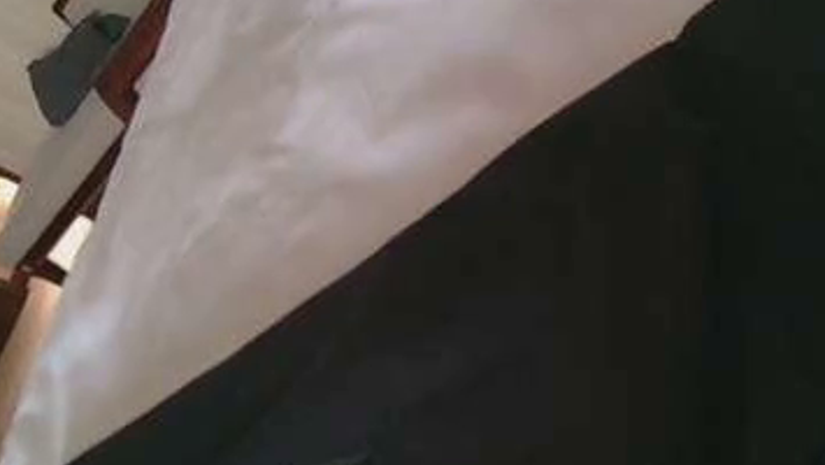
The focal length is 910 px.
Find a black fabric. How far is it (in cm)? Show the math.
Position in the image: (66, 73)
Edges: (40, 106), (102, 13)
Apparent size = √((102 - 40)² + (106 - 13)²) = 112 px
Real size ≈ 43.9 cm
Depth = focal length · real size / apparent size = 910 · 43.9 / 112 = 356.7 cm
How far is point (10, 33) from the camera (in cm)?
364.9
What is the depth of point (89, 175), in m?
3.294
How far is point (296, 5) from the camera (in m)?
0.589
